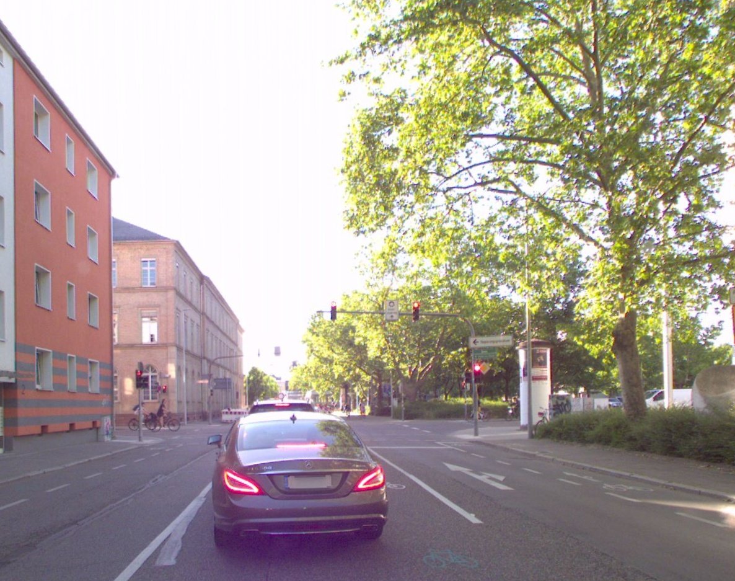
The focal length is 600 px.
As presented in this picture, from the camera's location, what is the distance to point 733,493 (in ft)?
32.7

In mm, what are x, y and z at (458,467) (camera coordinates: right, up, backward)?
(2050, -4085, -13867)

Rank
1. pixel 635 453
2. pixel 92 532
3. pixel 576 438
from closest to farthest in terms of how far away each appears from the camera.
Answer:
pixel 92 532 < pixel 635 453 < pixel 576 438

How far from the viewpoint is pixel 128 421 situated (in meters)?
34.8

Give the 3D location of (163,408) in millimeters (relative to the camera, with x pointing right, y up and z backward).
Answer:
(-12256, -6857, -33893)

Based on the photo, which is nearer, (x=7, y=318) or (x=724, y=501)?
(x=724, y=501)

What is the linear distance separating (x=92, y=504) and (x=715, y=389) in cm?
1422

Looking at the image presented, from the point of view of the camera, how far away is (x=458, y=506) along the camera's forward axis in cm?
853

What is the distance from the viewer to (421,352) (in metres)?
53.9

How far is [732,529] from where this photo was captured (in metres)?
7.40

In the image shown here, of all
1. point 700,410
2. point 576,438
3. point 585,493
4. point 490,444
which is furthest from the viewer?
point 490,444

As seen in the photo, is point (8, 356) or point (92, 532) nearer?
point (92, 532)

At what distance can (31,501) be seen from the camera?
916cm

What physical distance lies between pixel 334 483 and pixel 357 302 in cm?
4395

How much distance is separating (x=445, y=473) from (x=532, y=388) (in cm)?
1726

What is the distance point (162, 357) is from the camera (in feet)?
141

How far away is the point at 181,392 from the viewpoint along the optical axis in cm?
4491

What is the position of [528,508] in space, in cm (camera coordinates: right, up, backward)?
(229, -312, -868)

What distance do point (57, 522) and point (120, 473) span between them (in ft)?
19.4

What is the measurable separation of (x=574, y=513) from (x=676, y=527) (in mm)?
1198

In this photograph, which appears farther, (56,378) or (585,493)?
(56,378)

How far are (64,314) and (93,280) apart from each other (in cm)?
378

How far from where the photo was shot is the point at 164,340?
43.1 metres
